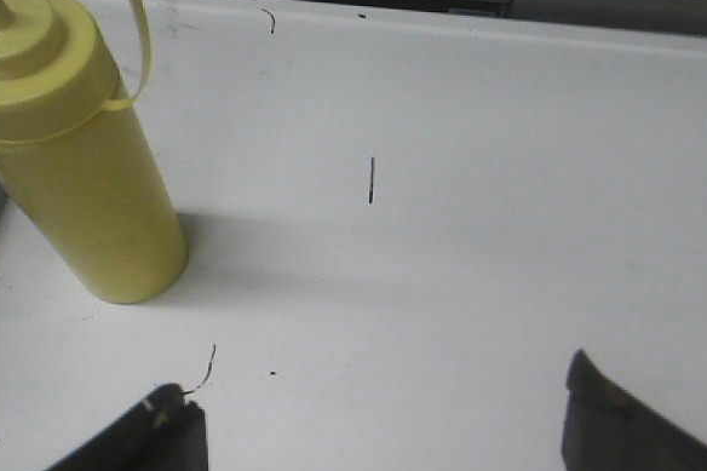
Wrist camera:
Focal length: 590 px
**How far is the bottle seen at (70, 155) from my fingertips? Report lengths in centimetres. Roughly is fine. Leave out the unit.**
18

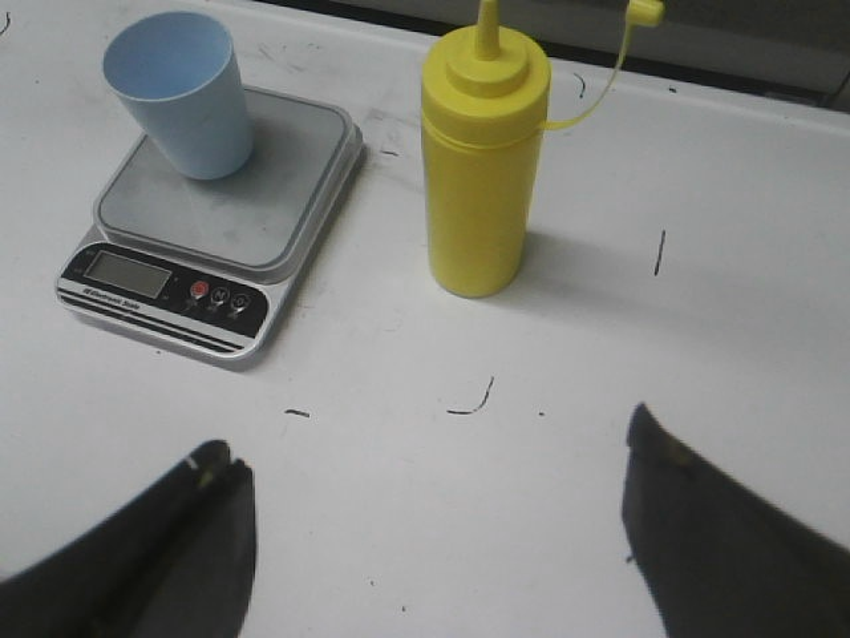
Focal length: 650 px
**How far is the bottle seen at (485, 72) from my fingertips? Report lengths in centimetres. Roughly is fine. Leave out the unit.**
22

